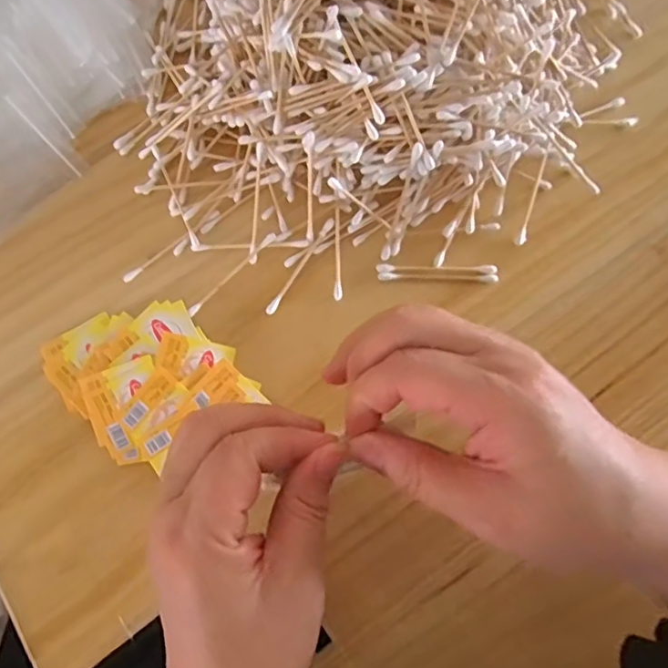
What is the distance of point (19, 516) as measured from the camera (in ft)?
0.933

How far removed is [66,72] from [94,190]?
7.8 centimetres

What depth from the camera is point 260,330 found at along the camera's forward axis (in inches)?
13.15

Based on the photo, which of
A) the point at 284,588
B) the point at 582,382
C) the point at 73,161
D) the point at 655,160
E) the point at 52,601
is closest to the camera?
the point at 284,588

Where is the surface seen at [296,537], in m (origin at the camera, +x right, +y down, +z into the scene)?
(-0.018, 0.077, 0.226)

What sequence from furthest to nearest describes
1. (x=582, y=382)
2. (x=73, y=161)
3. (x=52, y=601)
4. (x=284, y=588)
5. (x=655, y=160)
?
(x=655, y=160), (x=582, y=382), (x=73, y=161), (x=52, y=601), (x=284, y=588)

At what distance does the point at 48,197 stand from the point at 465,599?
33.0cm

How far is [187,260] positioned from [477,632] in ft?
0.831

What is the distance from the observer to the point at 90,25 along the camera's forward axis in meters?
0.314

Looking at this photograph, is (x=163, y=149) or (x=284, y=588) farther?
(x=163, y=149)

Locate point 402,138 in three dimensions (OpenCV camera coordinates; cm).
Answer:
(3.5, -11.3, 32.7)

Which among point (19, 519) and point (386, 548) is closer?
point (19, 519)

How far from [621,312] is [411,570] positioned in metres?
0.198

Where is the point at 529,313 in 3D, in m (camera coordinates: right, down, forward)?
(0.110, -0.016, 0.370)

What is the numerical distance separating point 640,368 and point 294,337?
0.200 meters

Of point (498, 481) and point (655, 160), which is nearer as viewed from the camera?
point (498, 481)

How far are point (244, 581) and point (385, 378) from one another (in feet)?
0.307

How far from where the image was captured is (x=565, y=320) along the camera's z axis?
0.375 meters

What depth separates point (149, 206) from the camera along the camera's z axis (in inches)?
13.13

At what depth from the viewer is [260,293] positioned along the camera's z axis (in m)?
0.336

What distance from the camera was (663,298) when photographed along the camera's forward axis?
1.281ft

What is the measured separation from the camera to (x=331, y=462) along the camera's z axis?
23.7 centimetres

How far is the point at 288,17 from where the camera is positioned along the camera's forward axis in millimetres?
293
